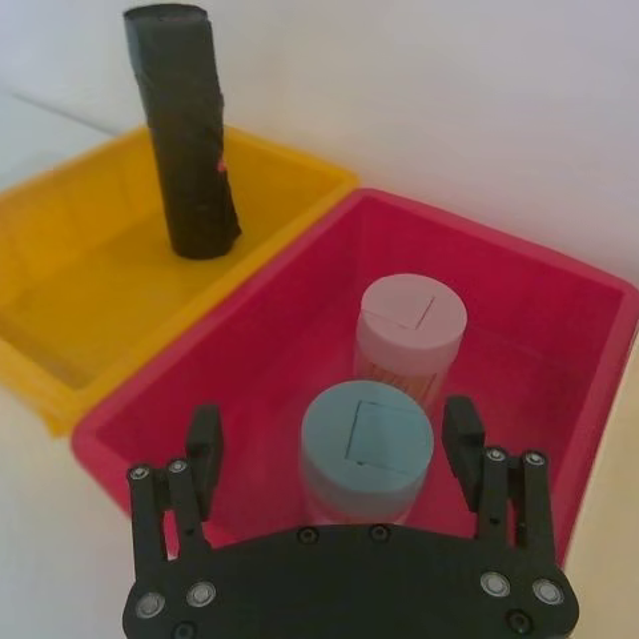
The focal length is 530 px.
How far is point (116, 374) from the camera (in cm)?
22.8
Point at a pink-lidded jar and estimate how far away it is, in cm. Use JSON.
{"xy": [410, 326], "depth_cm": 23.6}
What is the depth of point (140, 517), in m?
0.140
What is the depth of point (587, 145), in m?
0.306
